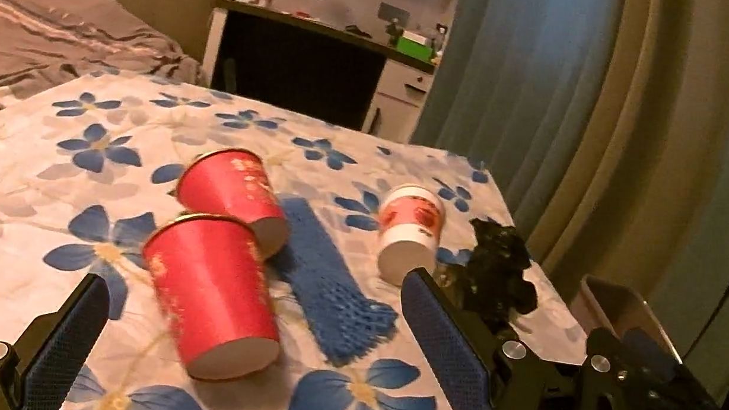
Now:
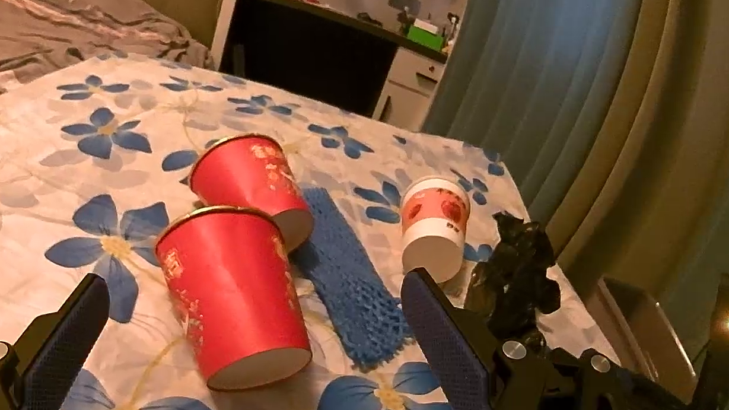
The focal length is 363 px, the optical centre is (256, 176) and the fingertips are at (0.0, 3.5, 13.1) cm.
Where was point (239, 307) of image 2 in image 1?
[216, 305]
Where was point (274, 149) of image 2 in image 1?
[253, 162]
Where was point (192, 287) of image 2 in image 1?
[174, 286]
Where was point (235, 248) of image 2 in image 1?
[212, 251]
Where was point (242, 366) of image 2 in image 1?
[219, 358]
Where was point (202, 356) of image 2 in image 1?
[182, 347]
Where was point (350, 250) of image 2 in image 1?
[326, 255]
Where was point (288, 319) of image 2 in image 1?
[260, 315]
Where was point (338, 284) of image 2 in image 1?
[313, 286]
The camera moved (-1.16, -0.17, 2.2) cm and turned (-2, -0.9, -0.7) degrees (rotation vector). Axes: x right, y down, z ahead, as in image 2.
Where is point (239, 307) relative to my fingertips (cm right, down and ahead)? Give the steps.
In image 1: (216, 305)
Lens distortion: too large to triangulate
Depth by eye ≈ 15.2 cm
Right of the camera ≈ -0.7 cm
Down from the camera ≈ 5.8 cm
Offset = (right, down, depth) - fingertips = (-0.7, 5.8, 15.2) - (0.0, 3.5, 13.1) = (-0.7, 2.3, 2.1) cm
Between the fingers? no
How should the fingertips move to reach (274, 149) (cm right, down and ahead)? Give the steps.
In image 1: (253, 162)
Lens distortion: small
With the camera's turn undone = (253, 162) rotated by (2, 0.9, 0.7) degrees = (259, 149)
Shift in x = 259 - 274 = -15 px
Pixels from centre = 259 - 256 = 3 px
Depth = (focal length × move right - pixels from centre × move ahead) / shift = (363 × (-1.16) - 3 × 2.2) / (-15) = (-421.08 - 6.6) / (-15) = -427.68 / (-15) = 28.5 cm
Right of the camera = (x - centre x) × depth / focal length = (274 - 256) × 28.5 / 363 = 1.4 cm
Down from the camera = (y - centre y) × depth / focal length = (149 - 176) × 28.5 / 363 = -2.1 cm
Offset = (right, down, depth) - fingertips = (1.4, -2.1, 28.5) - (0.0, 3.5, 13.1) = (1.4, -5.6, 15.4) cm
Between the fingers? no
